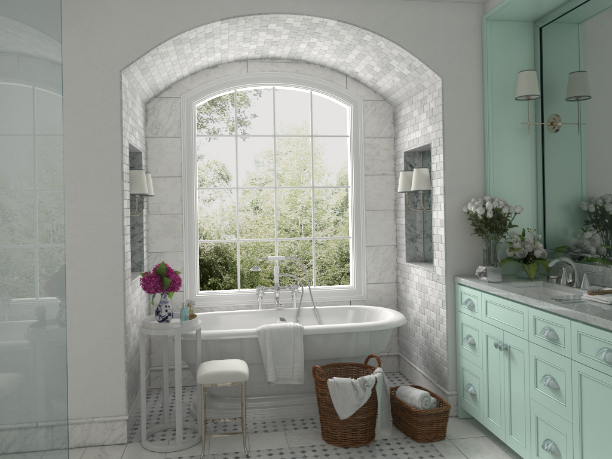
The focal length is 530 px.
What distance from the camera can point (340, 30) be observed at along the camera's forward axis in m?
4.34

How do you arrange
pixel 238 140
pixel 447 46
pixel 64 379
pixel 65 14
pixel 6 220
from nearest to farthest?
pixel 6 220 → pixel 64 379 → pixel 65 14 → pixel 447 46 → pixel 238 140

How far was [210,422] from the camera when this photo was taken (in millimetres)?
3926

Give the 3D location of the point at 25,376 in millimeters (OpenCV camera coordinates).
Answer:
(-1137, 686, 2150)

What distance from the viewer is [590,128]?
372 centimetres

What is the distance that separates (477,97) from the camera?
4.34 metres

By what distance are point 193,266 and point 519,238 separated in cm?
298

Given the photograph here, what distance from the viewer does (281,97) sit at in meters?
10.4

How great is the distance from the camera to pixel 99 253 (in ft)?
12.7

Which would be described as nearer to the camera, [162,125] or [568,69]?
[568,69]

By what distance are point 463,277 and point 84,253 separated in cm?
290

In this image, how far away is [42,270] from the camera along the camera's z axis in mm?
2370

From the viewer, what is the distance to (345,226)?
418 inches

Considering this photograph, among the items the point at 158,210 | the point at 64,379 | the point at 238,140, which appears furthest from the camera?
the point at 238,140

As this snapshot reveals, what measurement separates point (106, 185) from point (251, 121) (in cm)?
664

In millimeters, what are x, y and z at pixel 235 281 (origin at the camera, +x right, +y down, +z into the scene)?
(-1375, 1436, 10279)

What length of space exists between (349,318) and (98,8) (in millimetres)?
3400

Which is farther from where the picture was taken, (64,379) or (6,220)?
(64,379)

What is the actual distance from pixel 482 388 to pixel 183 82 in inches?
149

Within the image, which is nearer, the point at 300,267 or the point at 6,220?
the point at 6,220

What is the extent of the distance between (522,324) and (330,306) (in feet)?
6.91

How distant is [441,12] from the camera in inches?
169

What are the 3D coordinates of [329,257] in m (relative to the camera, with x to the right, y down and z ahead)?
(0.46, 1.00, 10.57)
